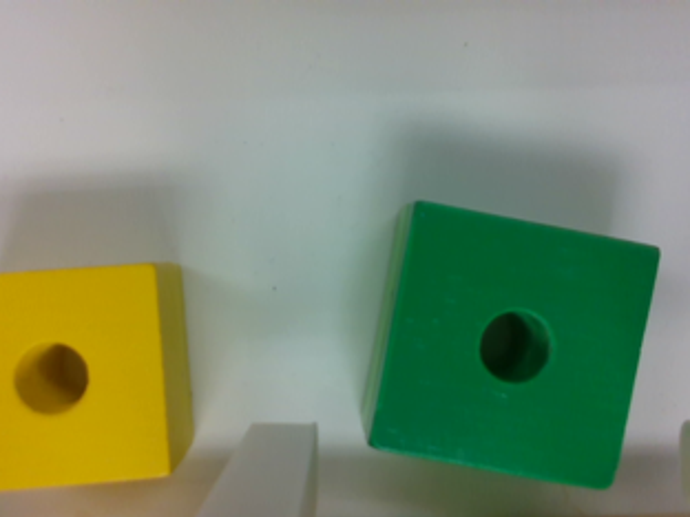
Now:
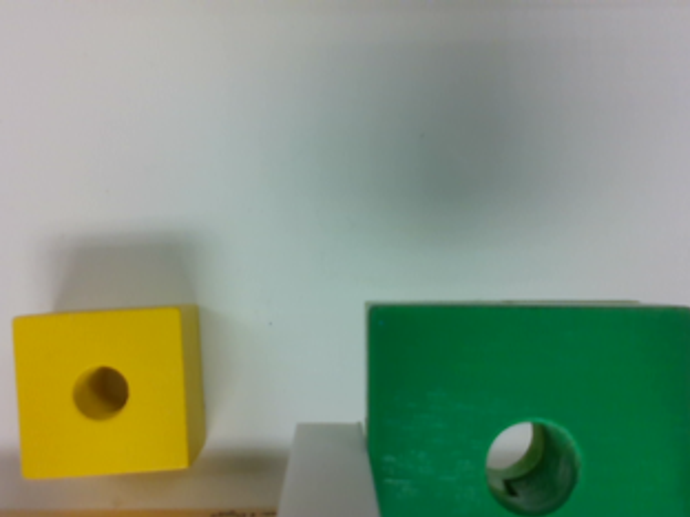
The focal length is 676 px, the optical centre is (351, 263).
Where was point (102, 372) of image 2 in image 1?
[57, 352]
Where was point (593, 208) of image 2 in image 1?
[682, 139]
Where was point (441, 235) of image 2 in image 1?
[489, 175]
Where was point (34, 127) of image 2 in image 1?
out of view
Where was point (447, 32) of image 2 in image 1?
out of view
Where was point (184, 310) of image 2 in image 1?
[162, 268]
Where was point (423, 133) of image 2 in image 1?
[467, 44]
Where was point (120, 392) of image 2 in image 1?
[80, 377]
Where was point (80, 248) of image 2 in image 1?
[28, 194]
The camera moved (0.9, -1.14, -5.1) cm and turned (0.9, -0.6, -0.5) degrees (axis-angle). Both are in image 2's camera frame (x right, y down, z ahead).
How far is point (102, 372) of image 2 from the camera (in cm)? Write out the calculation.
Same point in image 1: (57, 352)
Lens distortion: small
With the camera's turn undone = (57, 352) rotated by (-0.9, 0.6, 0.5) degrees = (64, 360)
Disparity in x = 64 - 102 = -38 px
Pixels from centre = 64 - 351 = -287 px
Depth = (focal length × move right - pixels from centre × move ahead) / disparity = (676 × 0.9 - (-287) × (-5.1)) / (-38) = (608.4 - 1463.7) / (-38) = -855.3 / (-38) = 22.5 cm
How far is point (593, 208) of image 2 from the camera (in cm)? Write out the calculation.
Same point in image 1: (682, 139)
Lens distortion: small
With the camera's turn undone = (682, 139) rotated by (-0.9, 0.6, 0.5) degrees = (691, 152)
Disparity in x = 691 - 593 = 98 px
Pixels from centre = 691 - 351 = 340 px
Depth = (focal length × move right - pixels from centre × move ahead) / disparity = (676 × 0.9 - 340 × (-5.1)) / 98 = (608.4 - (-1734)) / 98 = 2342.4 / 98 = 23.9 cm
